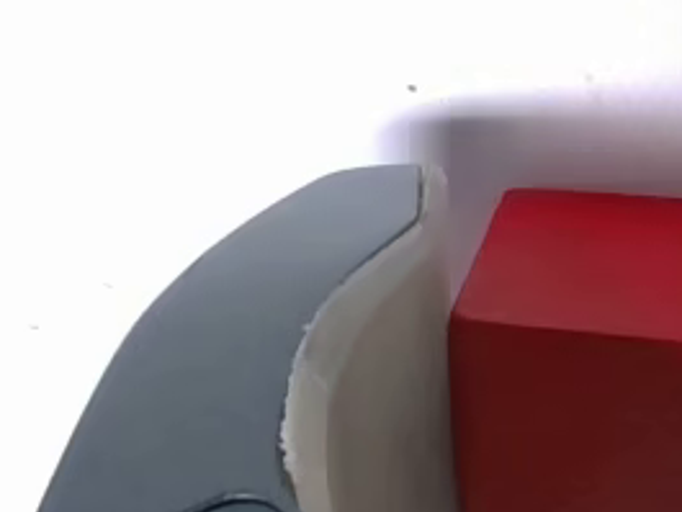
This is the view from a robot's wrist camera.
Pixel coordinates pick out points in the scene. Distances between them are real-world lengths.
Tell me how far it is between point 492,101 and point 168,55.
Best guess: 5.2 cm.
If you measured from the camera, would point 286,371 or point 163,101 be closer?
Closer: point 286,371
Which is at less depth: point 168,55 or point 57,338?
point 168,55
Give me the depth of point 492,101.
Close to 14.8 cm.
Calculate the distance from point 286,371 to point 618,472.
It comes to 5.3 cm.
How far would I have to move to get from point 186,297 to point 163,101 in a straight line?
Around 7.7 cm, point to point.
